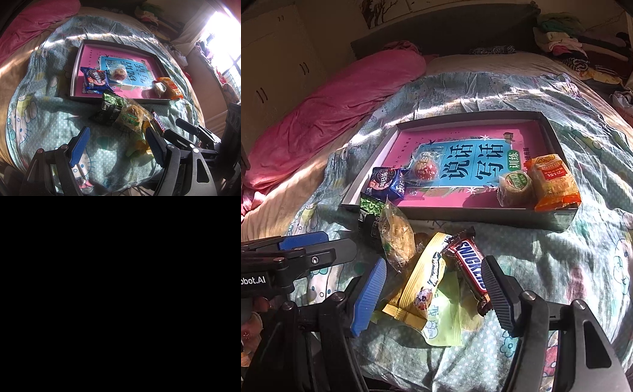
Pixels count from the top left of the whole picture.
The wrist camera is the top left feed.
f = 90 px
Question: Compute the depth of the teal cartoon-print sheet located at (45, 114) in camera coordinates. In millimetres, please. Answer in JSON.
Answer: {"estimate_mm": 135}

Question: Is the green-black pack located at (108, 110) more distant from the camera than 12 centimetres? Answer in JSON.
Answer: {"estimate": true}

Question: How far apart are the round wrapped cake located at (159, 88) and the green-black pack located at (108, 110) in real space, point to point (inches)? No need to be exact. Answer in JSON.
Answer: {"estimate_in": 6}

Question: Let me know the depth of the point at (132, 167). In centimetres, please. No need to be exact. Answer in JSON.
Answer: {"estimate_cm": 16}

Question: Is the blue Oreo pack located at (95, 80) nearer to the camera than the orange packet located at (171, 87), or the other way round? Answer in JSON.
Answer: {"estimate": "blue Oreo pack"}

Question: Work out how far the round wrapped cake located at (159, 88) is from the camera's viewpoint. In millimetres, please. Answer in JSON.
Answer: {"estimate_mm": 239}

